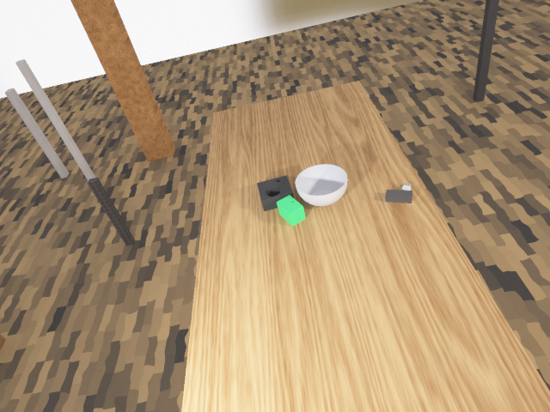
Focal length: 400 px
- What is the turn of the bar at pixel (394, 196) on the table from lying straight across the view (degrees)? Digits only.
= 19
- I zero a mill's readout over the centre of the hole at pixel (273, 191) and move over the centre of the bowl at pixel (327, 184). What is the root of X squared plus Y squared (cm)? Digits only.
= 12.8
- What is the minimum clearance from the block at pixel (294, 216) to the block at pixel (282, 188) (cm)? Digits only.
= 1.1
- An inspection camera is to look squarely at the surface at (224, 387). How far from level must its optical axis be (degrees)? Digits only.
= 90
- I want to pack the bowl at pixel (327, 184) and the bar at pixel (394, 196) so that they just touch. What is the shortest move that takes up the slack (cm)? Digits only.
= 9.5
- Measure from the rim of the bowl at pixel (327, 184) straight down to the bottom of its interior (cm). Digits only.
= 5.9
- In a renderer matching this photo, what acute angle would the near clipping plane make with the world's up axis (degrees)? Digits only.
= 39
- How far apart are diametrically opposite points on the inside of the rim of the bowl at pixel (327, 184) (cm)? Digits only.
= 12.7
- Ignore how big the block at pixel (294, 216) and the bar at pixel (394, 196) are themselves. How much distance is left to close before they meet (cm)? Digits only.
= 19.9
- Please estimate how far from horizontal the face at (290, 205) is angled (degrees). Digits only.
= 0
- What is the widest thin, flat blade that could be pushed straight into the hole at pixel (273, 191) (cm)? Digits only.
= 4.1
